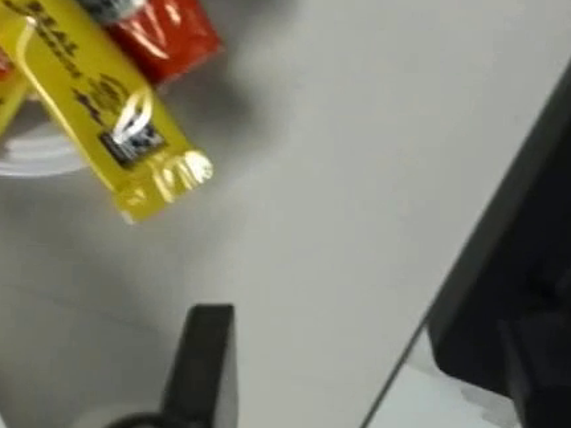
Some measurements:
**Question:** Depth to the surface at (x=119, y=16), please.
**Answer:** Roughly 24.9 centimetres

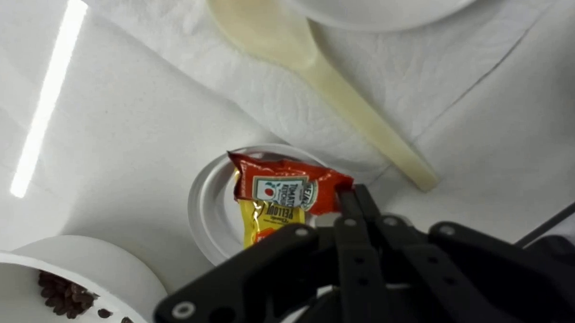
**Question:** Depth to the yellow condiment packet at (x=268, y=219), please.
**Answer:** Roughly 16.8 centimetres

